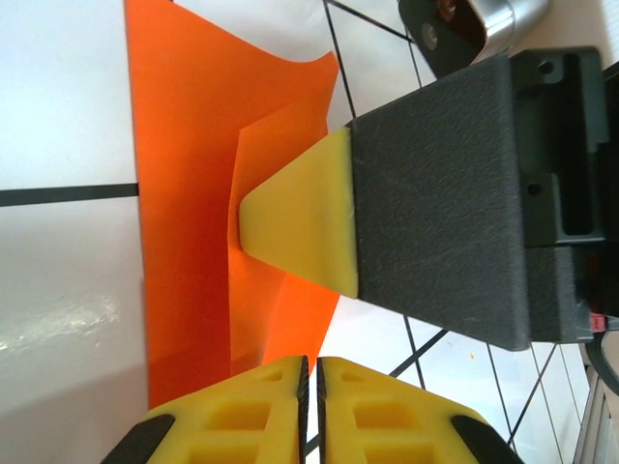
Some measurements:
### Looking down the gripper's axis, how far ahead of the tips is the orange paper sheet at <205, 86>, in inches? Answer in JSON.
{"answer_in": 3.0}

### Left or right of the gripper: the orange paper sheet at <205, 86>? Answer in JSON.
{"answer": "left"}

